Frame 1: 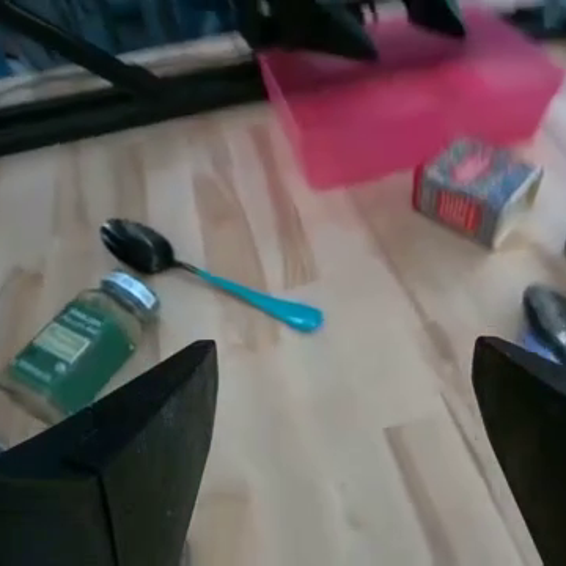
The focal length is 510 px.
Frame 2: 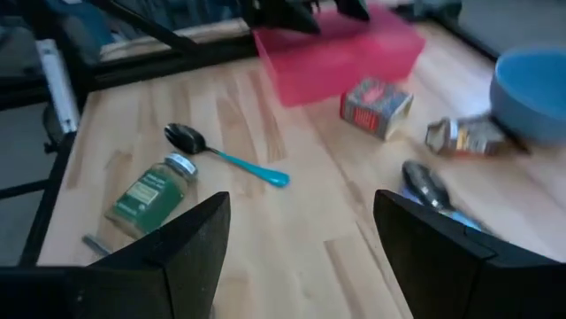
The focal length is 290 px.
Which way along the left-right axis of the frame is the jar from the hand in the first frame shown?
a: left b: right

a

